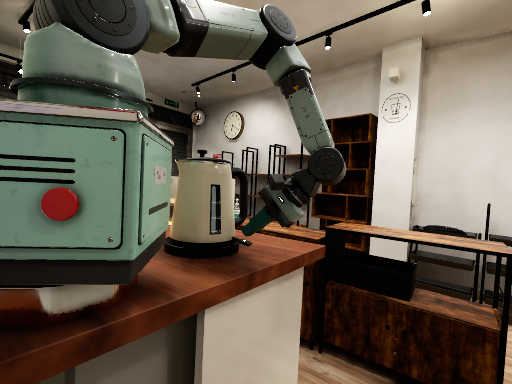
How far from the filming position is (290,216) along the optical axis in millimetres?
546

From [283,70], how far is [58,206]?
490 millimetres

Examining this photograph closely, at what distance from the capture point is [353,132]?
337.2cm

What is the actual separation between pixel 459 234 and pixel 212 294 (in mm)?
2802

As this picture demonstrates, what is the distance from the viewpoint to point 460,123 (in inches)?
109.48

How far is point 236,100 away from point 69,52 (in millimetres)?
4891

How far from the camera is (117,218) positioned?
0.276 m

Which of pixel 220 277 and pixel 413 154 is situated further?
pixel 413 154

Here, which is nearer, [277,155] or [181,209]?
[181,209]

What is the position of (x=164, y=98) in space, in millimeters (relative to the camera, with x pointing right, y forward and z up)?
(-1791, 5166, 1830)

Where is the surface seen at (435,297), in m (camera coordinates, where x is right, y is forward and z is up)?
(1.044, 1.535, -0.614)

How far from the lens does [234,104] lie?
4971mm

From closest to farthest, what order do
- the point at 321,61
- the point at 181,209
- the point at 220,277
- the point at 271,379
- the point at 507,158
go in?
the point at 220,277 → the point at 181,209 → the point at 271,379 → the point at 507,158 → the point at 321,61

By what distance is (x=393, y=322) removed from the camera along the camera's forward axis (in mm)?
1440

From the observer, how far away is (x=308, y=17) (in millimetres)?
2499

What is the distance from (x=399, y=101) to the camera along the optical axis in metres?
2.832

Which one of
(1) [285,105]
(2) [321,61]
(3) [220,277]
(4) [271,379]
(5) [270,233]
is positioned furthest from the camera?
(1) [285,105]

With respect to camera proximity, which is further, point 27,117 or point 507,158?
point 507,158

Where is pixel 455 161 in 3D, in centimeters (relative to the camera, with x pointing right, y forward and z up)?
(212.0, 280.5, 32.4)

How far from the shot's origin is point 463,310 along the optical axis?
4.537ft

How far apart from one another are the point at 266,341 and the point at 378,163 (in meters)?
2.813

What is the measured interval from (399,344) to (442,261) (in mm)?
1420

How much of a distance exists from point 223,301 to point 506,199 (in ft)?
10.737
